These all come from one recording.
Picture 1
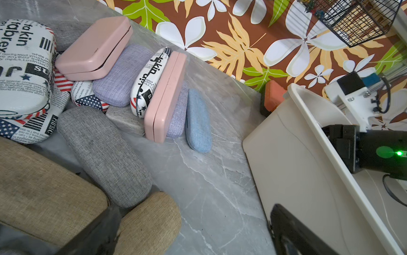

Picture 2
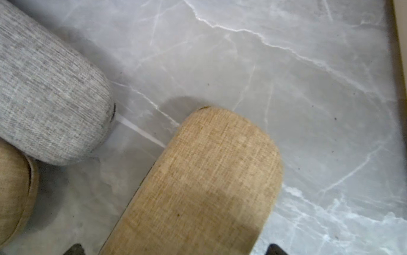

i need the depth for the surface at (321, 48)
16.5 cm.
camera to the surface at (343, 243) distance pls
14.0 cm.
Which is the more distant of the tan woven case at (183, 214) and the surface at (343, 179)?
The surface at (343, 179).
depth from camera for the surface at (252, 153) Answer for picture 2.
10.2 cm.
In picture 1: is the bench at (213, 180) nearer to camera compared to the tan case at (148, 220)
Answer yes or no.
No.
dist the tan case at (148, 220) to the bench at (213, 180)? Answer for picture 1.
15.3 cm.
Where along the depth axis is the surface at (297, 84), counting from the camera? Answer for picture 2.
15.6 cm.
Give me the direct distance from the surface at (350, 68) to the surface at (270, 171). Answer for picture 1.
60.6 cm.
